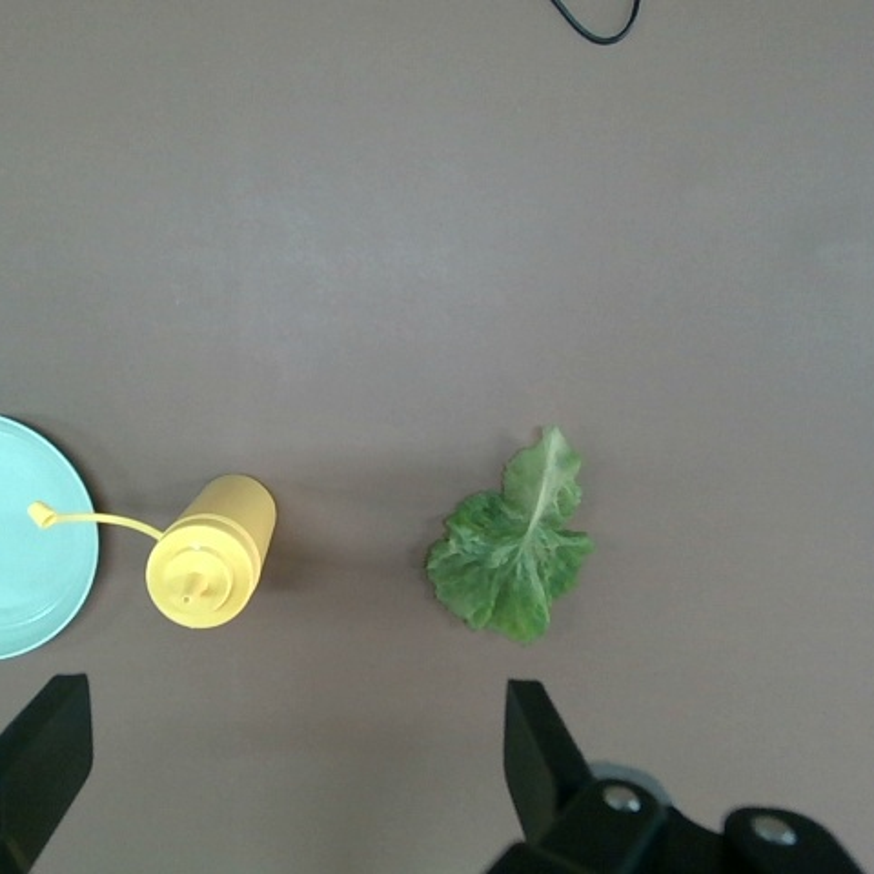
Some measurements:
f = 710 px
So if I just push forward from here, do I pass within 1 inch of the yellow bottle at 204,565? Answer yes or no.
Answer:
no
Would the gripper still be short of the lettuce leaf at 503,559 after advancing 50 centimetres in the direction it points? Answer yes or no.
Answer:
no
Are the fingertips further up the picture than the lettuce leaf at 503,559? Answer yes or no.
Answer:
no
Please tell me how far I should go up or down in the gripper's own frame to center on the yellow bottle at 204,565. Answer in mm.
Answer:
down by 37 millimetres
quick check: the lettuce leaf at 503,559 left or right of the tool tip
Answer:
right
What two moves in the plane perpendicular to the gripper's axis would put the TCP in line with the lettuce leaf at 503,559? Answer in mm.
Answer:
right by 132 millimetres and down by 77 millimetres
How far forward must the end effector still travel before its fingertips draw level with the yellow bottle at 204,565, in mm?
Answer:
230 millimetres
